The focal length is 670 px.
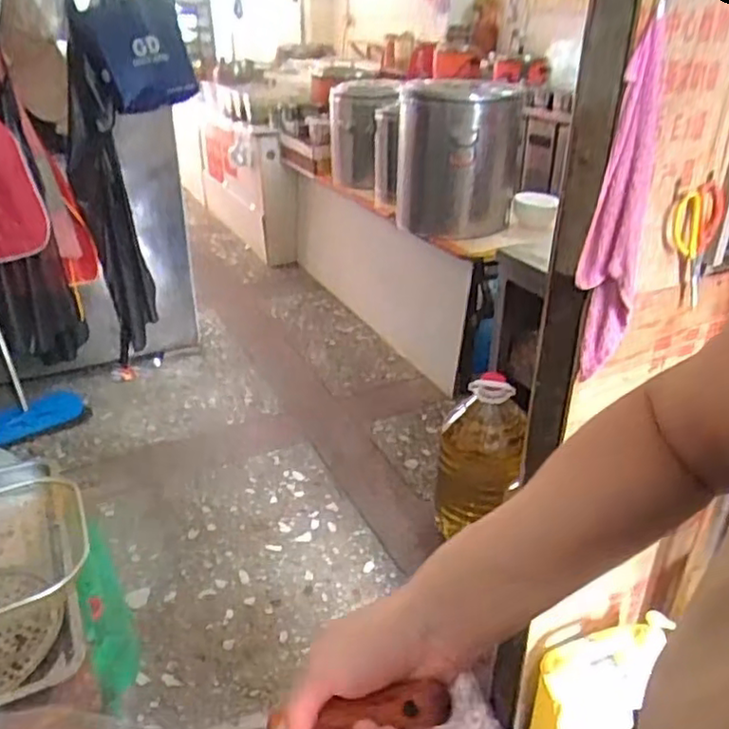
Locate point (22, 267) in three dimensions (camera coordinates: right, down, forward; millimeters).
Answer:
(-1306, -371, 2546)

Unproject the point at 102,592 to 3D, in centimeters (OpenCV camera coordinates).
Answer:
(-41.3, 36.0, 104.6)

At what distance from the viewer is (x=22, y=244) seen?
2480 millimetres

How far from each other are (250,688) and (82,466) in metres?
1.113

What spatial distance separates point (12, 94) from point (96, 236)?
0.574 metres

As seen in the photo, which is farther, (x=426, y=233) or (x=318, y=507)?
(x=426, y=233)

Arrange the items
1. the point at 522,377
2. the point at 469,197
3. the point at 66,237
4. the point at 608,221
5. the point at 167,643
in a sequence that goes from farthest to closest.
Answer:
the point at 66,237 > the point at 469,197 > the point at 522,377 > the point at 167,643 > the point at 608,221

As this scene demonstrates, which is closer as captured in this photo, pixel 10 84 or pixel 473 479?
pixel 473 479

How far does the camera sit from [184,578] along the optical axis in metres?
1.842

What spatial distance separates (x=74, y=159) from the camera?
8.590ft

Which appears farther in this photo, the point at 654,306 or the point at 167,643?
the point at 167,643

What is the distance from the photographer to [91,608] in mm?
986

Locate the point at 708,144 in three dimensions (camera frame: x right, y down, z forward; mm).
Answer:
(453, -289, 881)

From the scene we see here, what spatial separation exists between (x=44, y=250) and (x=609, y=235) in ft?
7.624

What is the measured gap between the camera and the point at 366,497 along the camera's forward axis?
7.136 feet

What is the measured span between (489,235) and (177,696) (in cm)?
184.7

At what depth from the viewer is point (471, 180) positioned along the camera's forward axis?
2368mm

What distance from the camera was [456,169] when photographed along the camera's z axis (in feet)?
7.967

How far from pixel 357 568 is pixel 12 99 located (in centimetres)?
210.8

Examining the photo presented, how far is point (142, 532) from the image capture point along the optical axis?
2.003m

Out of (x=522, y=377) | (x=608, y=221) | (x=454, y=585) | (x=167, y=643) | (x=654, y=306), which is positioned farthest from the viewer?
(x=522, y=377)

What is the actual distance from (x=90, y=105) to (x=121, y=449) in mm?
1342

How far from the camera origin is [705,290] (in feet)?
3.321
